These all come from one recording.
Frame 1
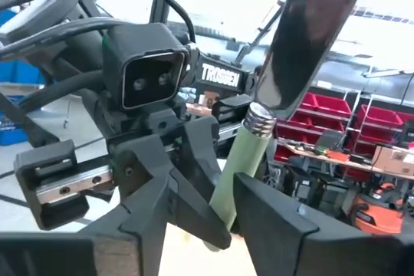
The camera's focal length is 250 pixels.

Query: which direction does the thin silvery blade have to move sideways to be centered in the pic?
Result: Left.
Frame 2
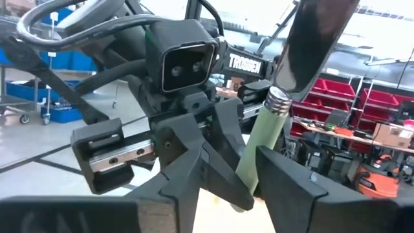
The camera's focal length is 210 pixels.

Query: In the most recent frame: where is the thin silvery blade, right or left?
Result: Right.
